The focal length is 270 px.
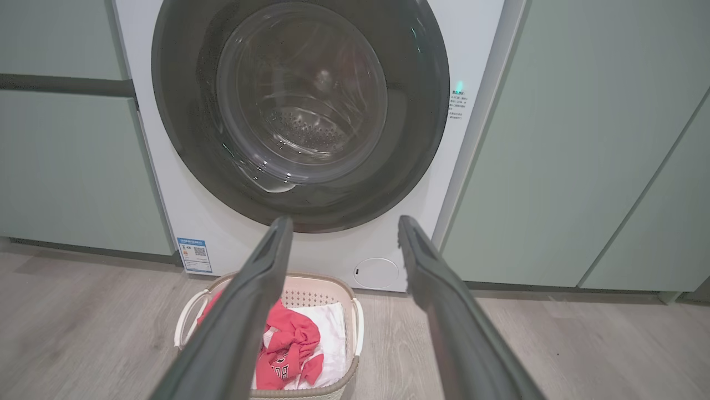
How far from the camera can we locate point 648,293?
827 mm

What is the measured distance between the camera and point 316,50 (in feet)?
1.49

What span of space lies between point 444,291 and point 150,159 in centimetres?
65.6

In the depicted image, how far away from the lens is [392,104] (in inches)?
18.04

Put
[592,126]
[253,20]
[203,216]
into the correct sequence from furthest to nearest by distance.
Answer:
1. [203,216]
2. [592,126]
3. [253,20]

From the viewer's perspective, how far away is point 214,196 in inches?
21.30

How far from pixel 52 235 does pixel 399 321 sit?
0.90 m

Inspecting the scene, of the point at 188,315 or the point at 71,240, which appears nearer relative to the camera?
the point at 188,315

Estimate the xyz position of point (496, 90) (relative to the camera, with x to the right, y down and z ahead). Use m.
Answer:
(0.248, -0.174, 0.474)

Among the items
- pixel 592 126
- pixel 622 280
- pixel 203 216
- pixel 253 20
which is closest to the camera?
pixel 253 20

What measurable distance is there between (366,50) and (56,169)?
0.69m

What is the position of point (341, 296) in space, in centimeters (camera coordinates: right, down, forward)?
(-2.8, 22.5, 58.0)

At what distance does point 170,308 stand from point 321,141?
1.811 ft

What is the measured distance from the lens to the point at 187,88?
453mm

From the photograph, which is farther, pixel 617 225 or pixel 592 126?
pixel 617 225

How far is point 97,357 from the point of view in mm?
530

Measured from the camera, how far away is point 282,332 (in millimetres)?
478

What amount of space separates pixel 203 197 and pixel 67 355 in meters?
0.43

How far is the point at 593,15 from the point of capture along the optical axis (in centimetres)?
41.7

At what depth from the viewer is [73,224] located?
633 mm

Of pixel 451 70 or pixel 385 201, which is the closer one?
pixel 451 70

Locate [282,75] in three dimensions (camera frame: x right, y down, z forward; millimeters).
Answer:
(-127, -203, 483)

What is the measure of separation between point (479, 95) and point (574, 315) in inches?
28.16
